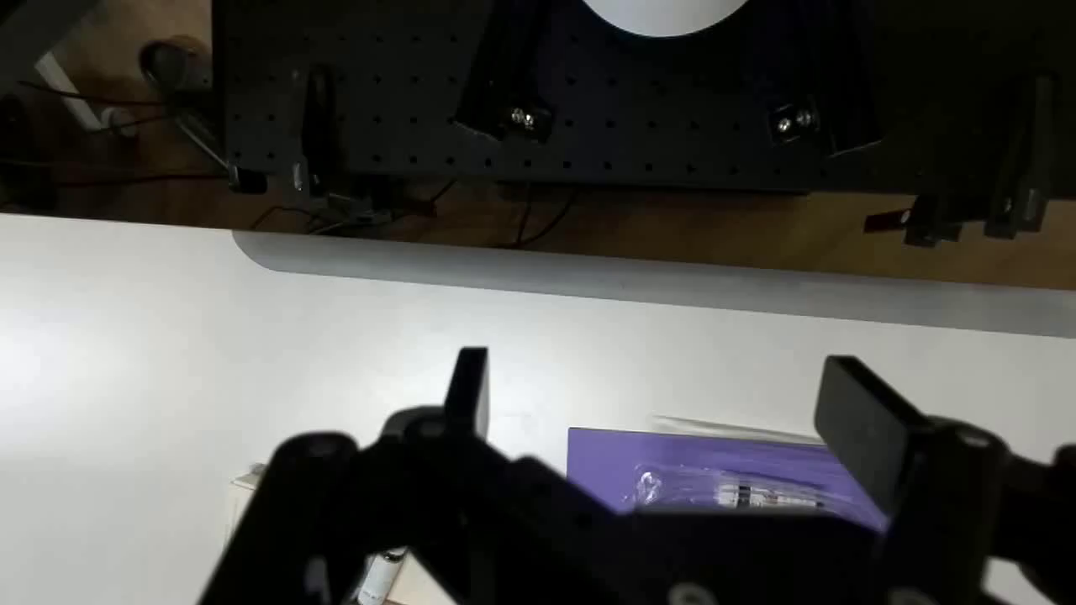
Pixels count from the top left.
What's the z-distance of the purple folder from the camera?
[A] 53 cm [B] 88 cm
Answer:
A
